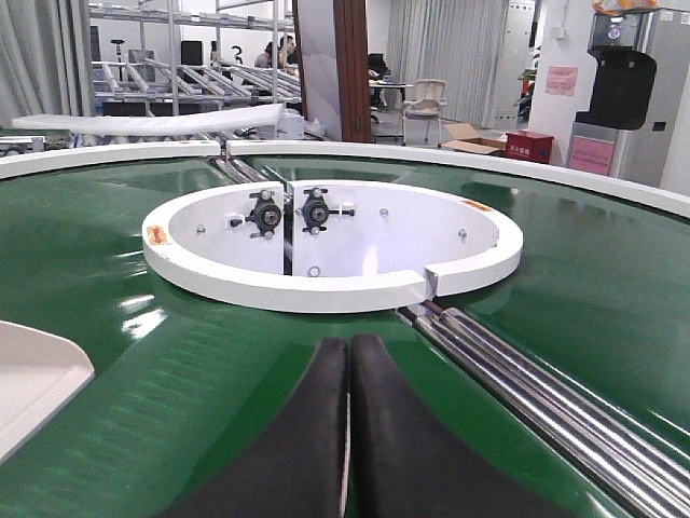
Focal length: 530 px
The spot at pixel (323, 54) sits 217 cm from the camera.
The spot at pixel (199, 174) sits 138 cm from the camera.
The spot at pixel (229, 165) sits 148 cm from the camera.
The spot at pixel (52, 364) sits 53 cm from the camera.
